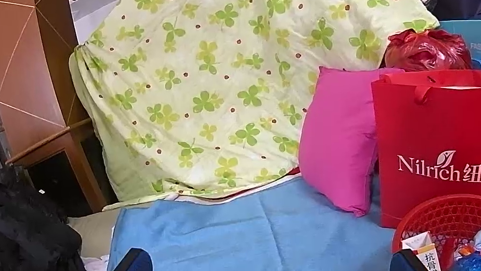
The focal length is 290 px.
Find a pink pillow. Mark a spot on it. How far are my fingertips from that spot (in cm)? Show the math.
Where the fingertips would meet: at (268, 244), depth ~ 13.1 cm
Pink pillow: at (339, 144), depth ~ 70.8 cm
Forward = object depth - fingertip depth = 70.8 - 13.1 = 57.7 cm
Right of the fingertips ~ 17.5 cm
Down from the fingertips ~ -9.6 cm
Distance = sqrt(forward**2 + right**2 + down**2) = sqrt(57.7**2 + 17.5**2 + (-9.6)**2) = 61.1 cm
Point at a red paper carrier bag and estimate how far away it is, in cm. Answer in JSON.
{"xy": [452, 131], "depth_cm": 40.2}
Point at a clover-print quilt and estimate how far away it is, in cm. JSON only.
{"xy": [194, 82], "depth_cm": 116.9}
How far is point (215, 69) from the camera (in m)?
1.167
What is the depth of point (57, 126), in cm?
96.3
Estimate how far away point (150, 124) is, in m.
1.151
